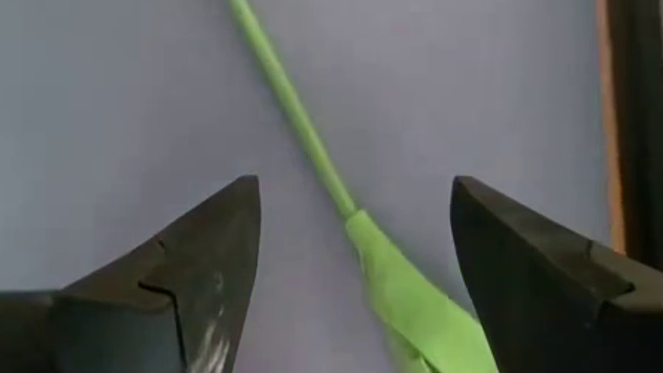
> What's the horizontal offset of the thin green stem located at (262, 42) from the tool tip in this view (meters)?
0.024 meters to the left
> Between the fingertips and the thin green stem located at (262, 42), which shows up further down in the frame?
the fingertips
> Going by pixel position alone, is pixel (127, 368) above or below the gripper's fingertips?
below
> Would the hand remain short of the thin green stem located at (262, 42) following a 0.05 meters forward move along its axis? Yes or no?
no
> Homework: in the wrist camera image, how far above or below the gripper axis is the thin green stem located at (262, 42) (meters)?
0.030 meters up
